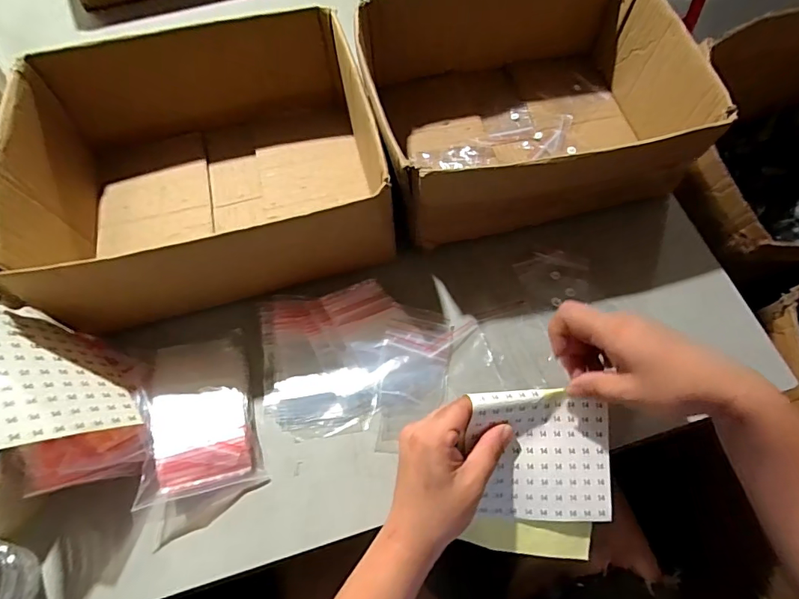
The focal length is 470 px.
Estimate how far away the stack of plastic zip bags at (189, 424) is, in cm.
40.5
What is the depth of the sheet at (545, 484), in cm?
37.7
